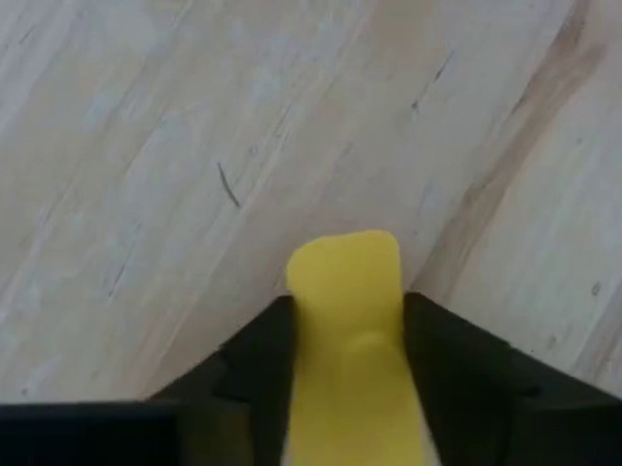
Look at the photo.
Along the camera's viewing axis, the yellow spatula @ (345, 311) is 8.5 cm out.
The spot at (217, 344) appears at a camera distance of 9.0 cm.
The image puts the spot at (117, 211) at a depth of 9.0 cm.
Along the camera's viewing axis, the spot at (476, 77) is 8.4 cm out.
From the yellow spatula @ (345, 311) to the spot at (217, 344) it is 2.9 cm.
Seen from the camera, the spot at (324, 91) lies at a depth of 8.6 cm.
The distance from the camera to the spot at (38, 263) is 9.1 cm.
